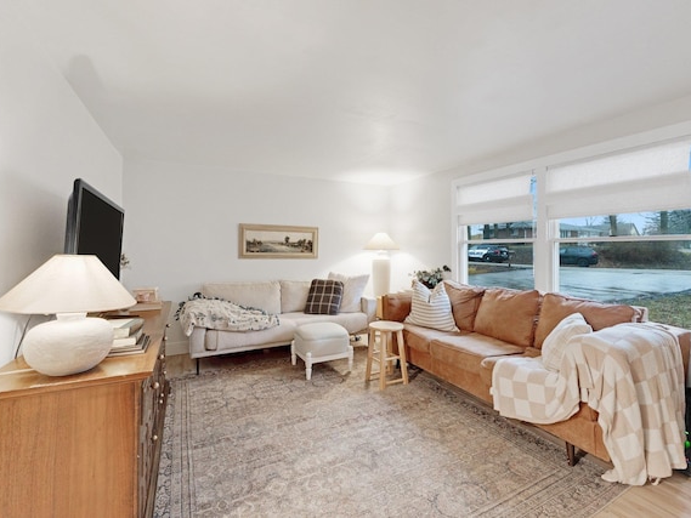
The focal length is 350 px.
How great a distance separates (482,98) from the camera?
2.42 m

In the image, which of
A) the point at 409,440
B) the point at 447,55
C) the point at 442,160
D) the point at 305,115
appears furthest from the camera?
the point at 442,160

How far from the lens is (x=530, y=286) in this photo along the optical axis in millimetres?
3559

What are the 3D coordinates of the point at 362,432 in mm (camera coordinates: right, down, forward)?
(124, 1213, 2417)

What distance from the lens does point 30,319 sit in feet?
5.85

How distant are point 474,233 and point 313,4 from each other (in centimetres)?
331

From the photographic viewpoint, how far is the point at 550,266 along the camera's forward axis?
3277 mm

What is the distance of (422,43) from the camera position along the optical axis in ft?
5.89

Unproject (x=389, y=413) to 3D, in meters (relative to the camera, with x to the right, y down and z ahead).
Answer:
(0.35, 1.20, 2.69)

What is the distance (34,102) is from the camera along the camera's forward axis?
1850 millimetres

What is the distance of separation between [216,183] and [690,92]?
465cm

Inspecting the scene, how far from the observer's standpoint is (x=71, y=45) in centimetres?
191

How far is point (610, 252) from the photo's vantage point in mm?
2921

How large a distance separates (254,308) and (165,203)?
1.68 meters

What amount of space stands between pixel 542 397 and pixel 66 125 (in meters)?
3.42

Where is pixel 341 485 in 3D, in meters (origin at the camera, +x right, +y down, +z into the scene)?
(-0.02, 1.23, 1.88)

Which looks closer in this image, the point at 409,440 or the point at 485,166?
the point at 409,440

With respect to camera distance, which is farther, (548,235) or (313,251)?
(313,251)

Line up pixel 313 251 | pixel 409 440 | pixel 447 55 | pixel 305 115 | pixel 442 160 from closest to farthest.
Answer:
1. pixel 447 55
2. pixel 409 440
3. pixel 305 115
4. pixel 442 160
5. pixel 313 251

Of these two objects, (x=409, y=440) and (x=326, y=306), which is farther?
(x=326, y=306)

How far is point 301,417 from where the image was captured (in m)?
2.64

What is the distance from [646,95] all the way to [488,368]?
7.22 ft

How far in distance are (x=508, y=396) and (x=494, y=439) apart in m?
0.33
